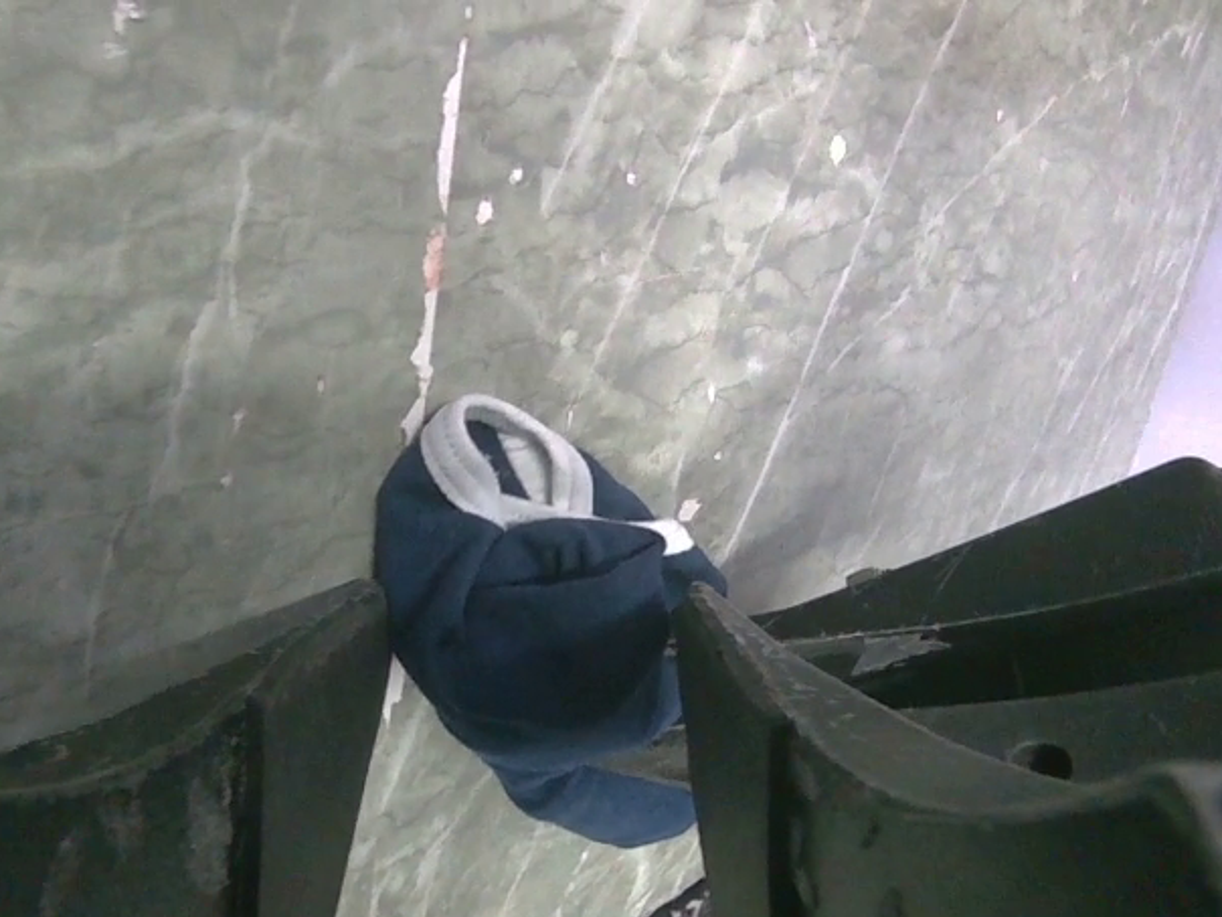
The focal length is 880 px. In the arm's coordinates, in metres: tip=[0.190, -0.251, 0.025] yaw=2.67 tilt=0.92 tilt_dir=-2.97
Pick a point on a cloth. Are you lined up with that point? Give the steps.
Cloth: at (539, 575)
Where the gripper would land, going straight down: (522, 593)
Offset right in the picture ≈ 0.004 m
Offset up in the picture ≈ 0.002 m
Picture right, in the arm's axes = (cos(yaw), sin(yaw)) = (cos(2.67), sin(2.67)) = (-0.891, 0.454)
Picture up, in the arm's axes = (-sin(yaw), cos(yaw)) = (-0.454, -0.891)
Move = offset right * picture right + offset up * picture up = 0.004 * (-0.891, 0.454) + 0.002 * (-0.454, -0.891) = (-0.004, 0.000) m
Target = tip + move = (0.190, -0.251) + (-0.004, 0.000) = (0.186, -0.251) m
Length of the move = sqrt((-0.004)^2 + 0.000^2) = 0.004 m
Lined up (within 0.02 m)? 0.004 < 0.02, so yes
